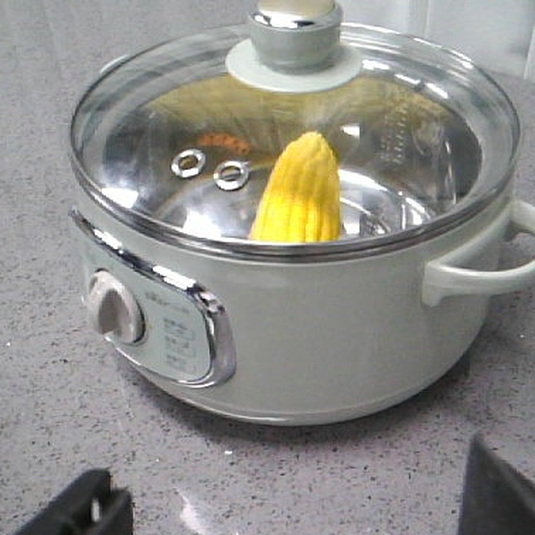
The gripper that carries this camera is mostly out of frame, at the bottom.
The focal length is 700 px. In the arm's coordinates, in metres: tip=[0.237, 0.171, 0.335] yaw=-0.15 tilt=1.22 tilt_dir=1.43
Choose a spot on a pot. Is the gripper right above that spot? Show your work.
Pot: at (275, 333)
Spot straight below the gripper: below the picture
Offset right in the picture ≈ -0.009 m
Offset up in the picture ≈ 0.173 m
Picture right, in the arm's axes = (cos(yaw), sin(yaw)) = (cos(-0.15), sin(-0.15)) = (0.989, -0.149)
Picture up, in the arm's axes = (-sin(yaw), cos(yaw)) = (0.149, 0.989)
Move = offset right * picture right + offset up * picture up = -0.009 * (0.989, -0.149) + 0.173 * (0.149, 0.989) = (0.017, 0.172) m
Goal = tip + move = (0.237, 0.171) + (0.017, 0.172) = (0.254, 0.343) m
Length of the move = sqrt(0.017^2 + 0.172^2) = 0.173 m
Lined up (within 0.02 m)? 0.173 >= 0.02, so no
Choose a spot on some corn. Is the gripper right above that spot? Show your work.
Corn: at (300, 201)
Spot straight below the gripper: below the picture
Offset right in the picture ≈ 0.006 m
Offset up in the picture ≈ 0.278 m
Picture right, in the arm's axes = (cos(yaw), sin(yaw)) = (cos(-0.15), sin(-0.15)) = (0.989, -0.149)
Picture up, in the arm's axes = (-sin(yaw), cos(yaw)) = (0.149, 0.989)
Move = offset right * picture right + offset up * picture up = 0.006 * (0.989, -0.149) + 0.278 * (0.149, 0.989) = (0.047, 0.274) m
Goal = tip + move = (0.237, 0.171) + (0.047, 0.274) = (0.284, 0.445) m
Length of the move = sqrt(0.047^2 + 0.274^2) = 0.278 m
Lined up (within 0.02 m)? 0.278 >= 0.02, so no
